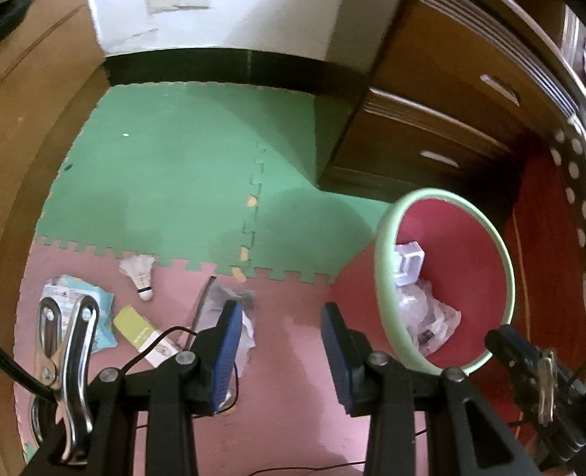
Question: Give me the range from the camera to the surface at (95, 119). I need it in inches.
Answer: approx. 21.8 in

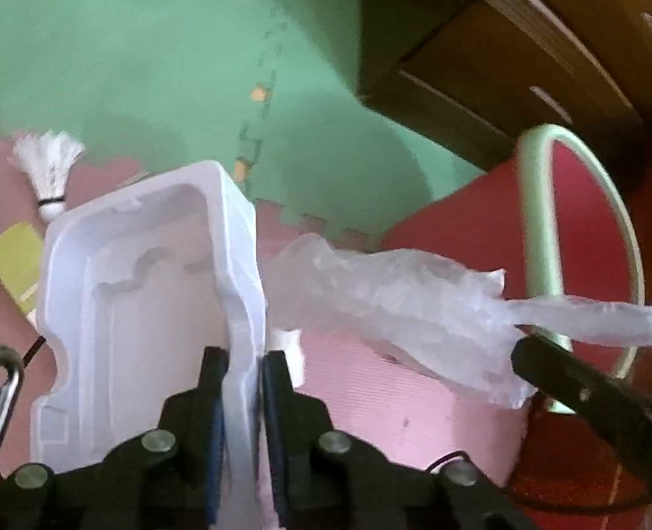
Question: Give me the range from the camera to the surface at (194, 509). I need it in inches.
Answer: approx. 2.6 in

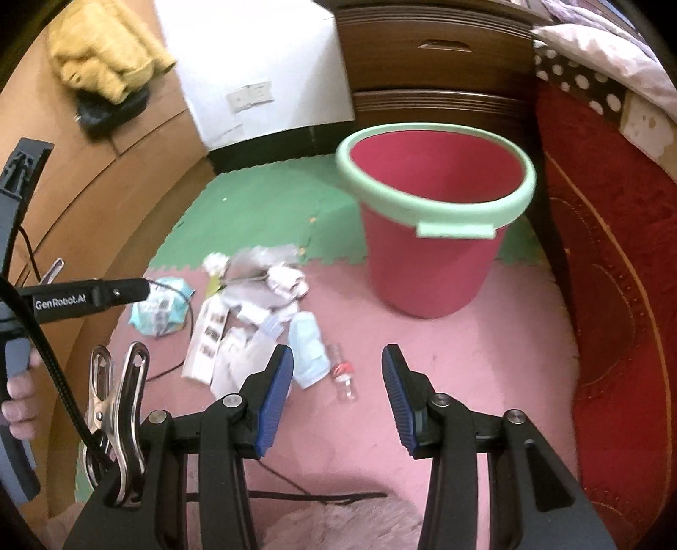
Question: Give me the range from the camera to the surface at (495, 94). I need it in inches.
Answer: approx. 13.9 in

